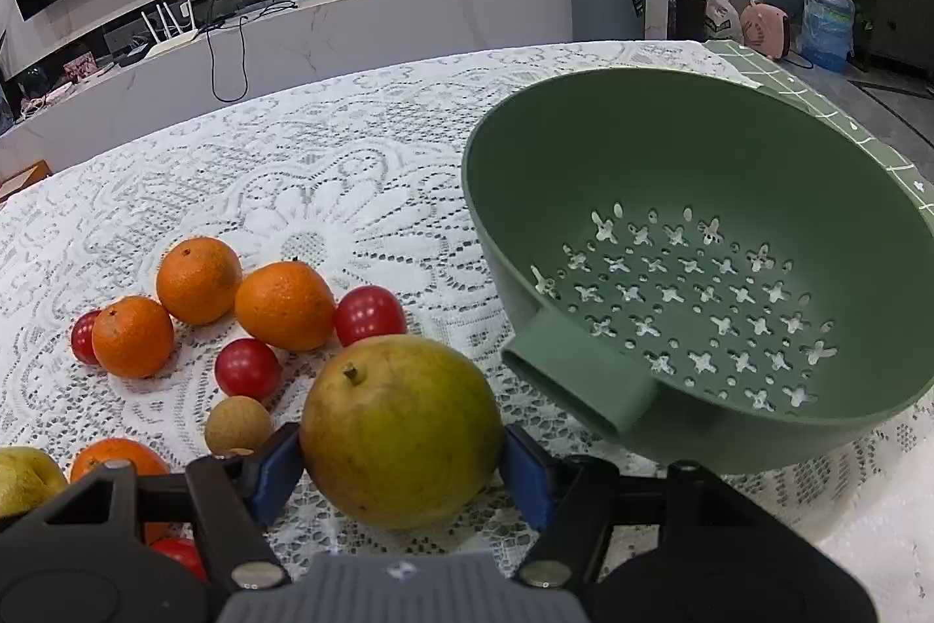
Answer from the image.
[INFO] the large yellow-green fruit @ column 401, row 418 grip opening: 5.4 centimetres
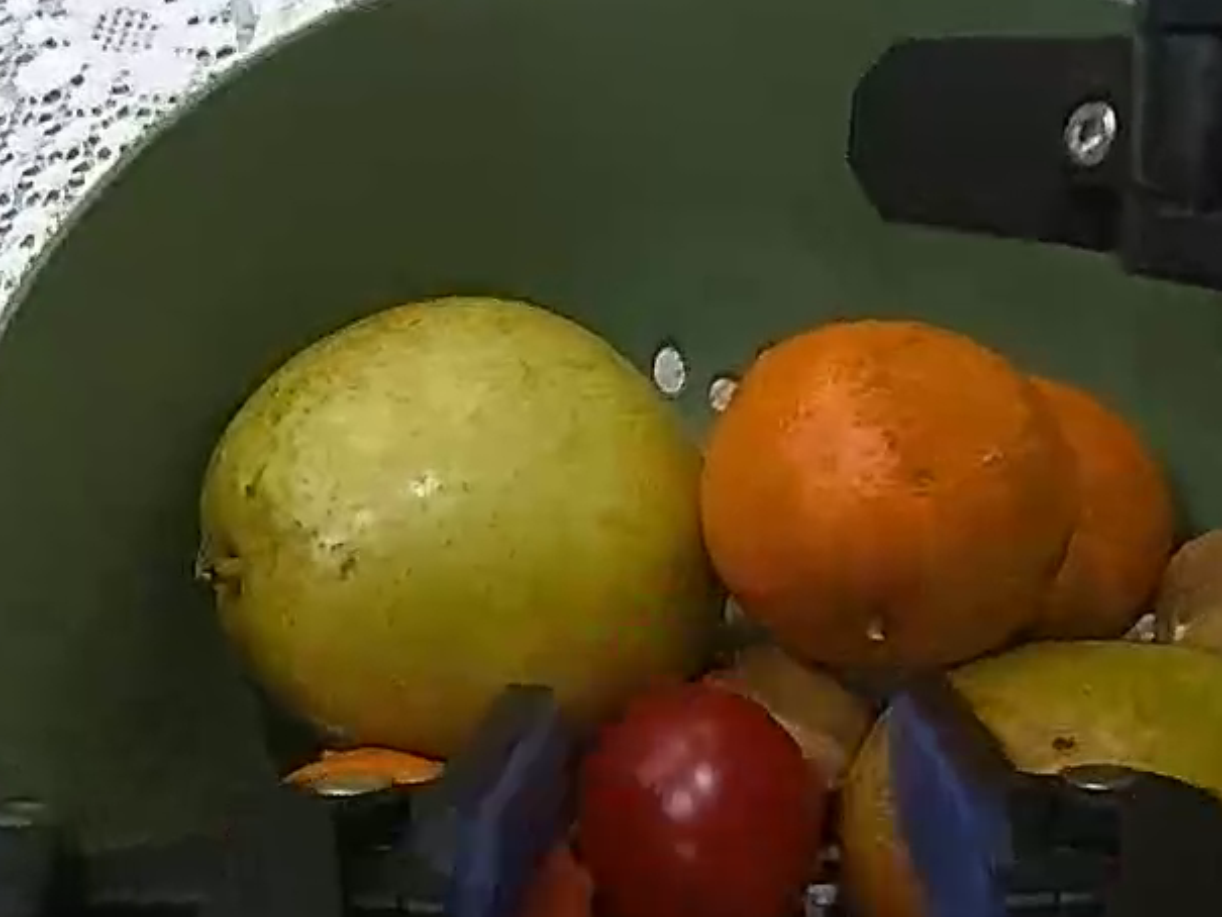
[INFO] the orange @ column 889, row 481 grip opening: 4.5 centimetres
